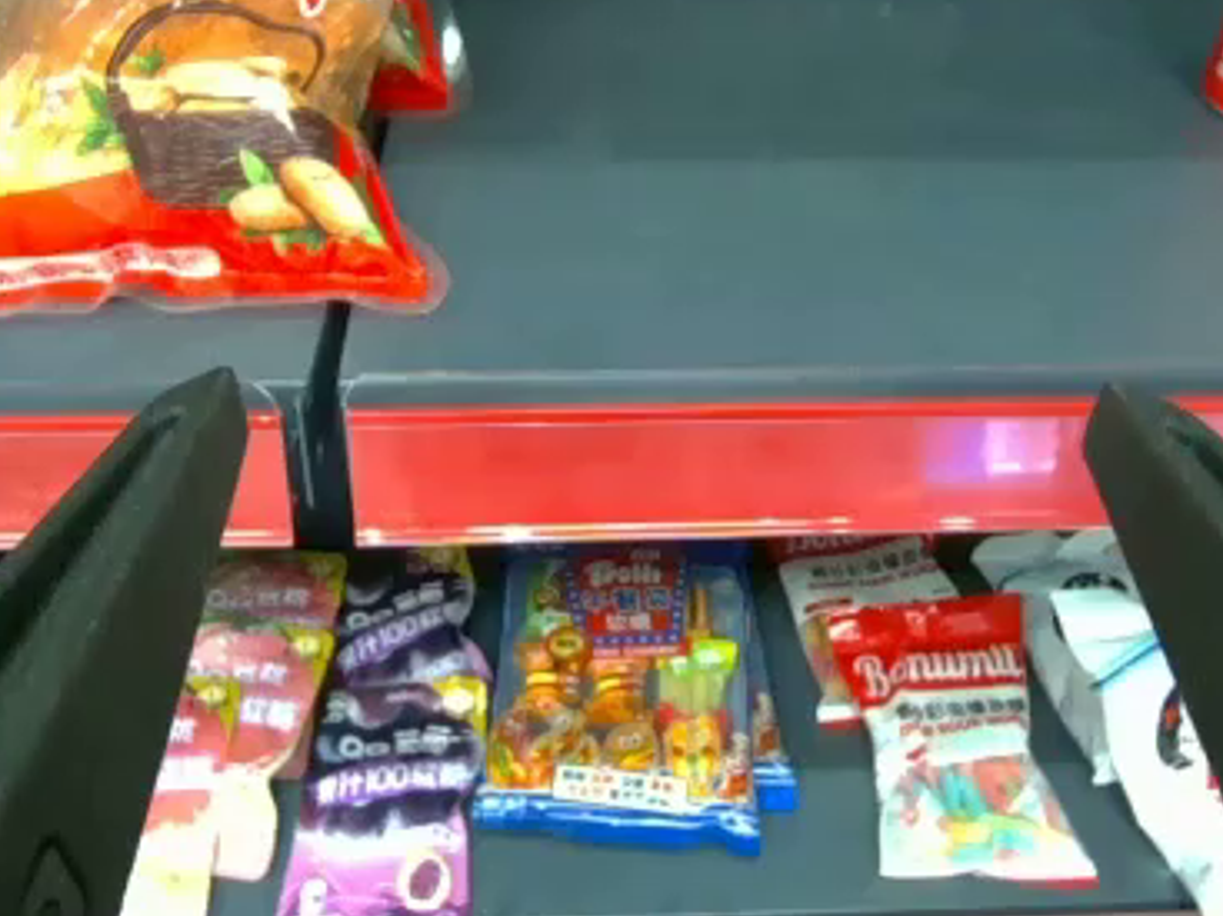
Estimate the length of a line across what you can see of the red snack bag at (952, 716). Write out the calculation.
Actual size ≈ 15.5 cm
Opposite edges: (926, 603), (988, 873)
Size in the image = √((988 − 926)² + (873 − 603)²) = 277 px
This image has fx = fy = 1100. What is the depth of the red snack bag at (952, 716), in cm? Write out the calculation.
Distance from the camera = focal length × actual size / size in the image = 1100 × 15.5 / 277 = 61.6 cm
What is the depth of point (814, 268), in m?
0.34
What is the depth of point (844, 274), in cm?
33.5
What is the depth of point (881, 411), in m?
0.29
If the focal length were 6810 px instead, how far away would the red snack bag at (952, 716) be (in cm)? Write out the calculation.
Distance from the camera = focal length × actual size / size in the image = 6810 × 15.5 / 277 = 381.1 cm
